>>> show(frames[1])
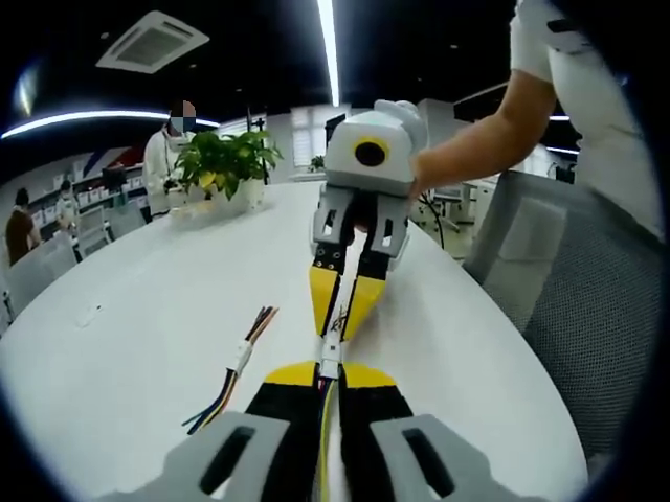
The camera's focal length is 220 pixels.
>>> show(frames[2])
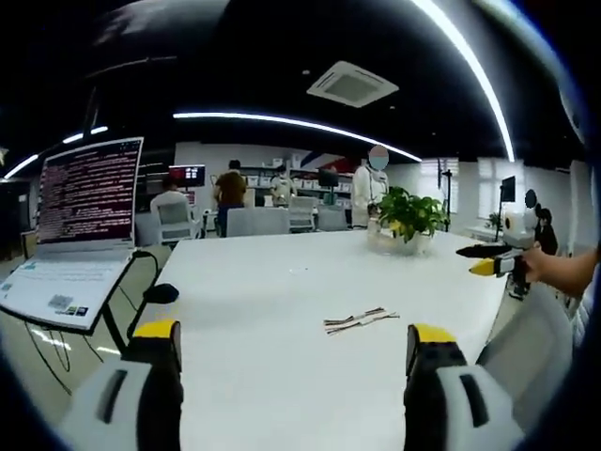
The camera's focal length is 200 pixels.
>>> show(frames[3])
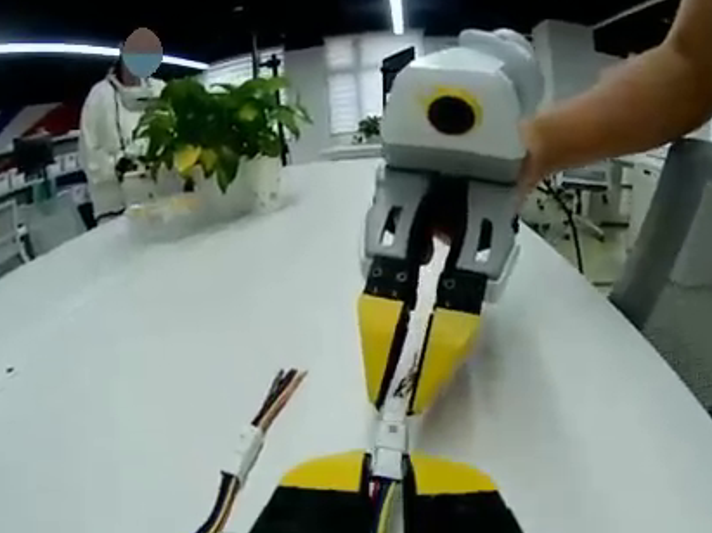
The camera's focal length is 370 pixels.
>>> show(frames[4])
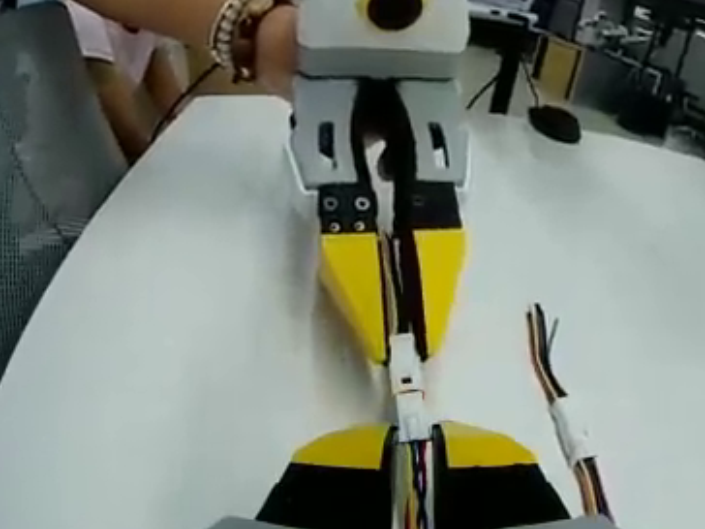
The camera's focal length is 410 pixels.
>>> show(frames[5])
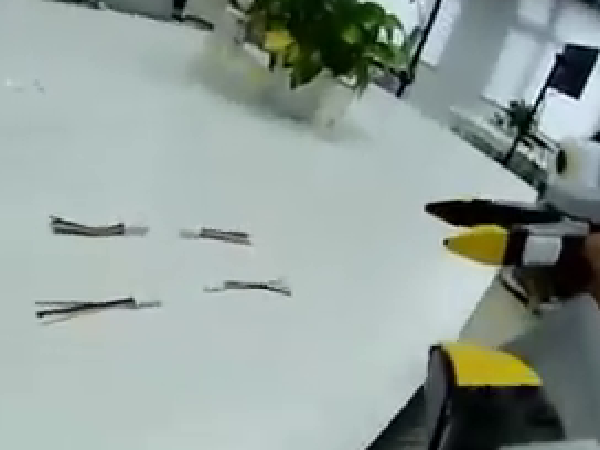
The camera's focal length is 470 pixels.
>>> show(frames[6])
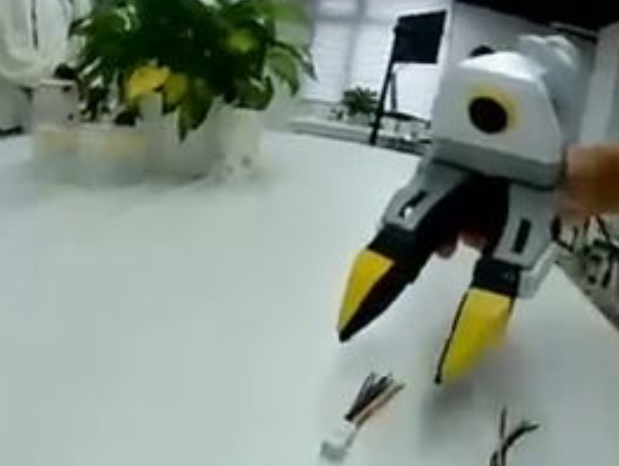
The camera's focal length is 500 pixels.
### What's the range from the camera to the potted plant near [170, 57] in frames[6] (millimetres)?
roughly 635mm

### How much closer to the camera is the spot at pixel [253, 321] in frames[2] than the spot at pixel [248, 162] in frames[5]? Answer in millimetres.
295mm

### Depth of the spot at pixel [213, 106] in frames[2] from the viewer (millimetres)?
roughly 3117mm

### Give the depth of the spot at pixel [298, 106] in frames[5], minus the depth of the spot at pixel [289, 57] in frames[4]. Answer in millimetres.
756mm

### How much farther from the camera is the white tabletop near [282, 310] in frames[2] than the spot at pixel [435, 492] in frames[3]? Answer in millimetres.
354mm

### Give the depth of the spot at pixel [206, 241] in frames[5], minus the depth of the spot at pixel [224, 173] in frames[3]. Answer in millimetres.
-197mm

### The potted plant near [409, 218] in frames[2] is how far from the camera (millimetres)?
roughly 824mm

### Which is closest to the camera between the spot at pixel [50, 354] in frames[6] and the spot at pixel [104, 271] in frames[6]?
the spot at pixel [50, 354] in frames[6]

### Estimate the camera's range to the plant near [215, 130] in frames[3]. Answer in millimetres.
roughly 638mm

